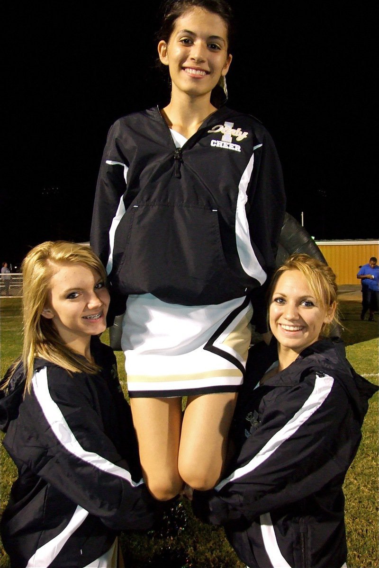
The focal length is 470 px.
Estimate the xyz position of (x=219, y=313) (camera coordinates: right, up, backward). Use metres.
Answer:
(0.11, -0.11, -1.81)

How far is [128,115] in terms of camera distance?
6.30 feet

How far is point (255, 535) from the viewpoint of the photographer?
64.3 inches

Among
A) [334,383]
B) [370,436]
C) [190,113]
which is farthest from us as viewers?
[370,436]

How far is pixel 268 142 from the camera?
194cm

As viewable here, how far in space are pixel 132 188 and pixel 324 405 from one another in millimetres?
1060

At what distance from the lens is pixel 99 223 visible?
6.31 feet

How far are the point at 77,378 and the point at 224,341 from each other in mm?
559

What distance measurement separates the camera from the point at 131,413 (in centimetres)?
190

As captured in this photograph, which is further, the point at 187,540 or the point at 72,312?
the point at 187,540

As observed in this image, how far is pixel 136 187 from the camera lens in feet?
6.05

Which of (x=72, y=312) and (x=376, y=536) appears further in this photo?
(x=376, y=536)

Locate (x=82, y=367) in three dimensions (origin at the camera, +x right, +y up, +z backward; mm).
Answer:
(-383, -300, -1693)

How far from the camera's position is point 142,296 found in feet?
6.03

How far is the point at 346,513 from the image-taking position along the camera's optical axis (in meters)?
2.38

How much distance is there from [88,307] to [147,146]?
66 cm

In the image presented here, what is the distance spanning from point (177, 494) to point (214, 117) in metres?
1.47

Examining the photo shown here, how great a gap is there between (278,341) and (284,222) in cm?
101

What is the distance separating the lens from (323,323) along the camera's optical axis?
1.86 metres

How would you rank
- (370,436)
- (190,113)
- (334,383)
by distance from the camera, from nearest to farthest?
(334,383) < (190,113) < (370,436)

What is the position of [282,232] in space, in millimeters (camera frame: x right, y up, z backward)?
(535, 295, -2713)

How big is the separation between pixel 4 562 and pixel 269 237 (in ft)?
5.90

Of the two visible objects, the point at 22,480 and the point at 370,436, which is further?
the point at 370,436
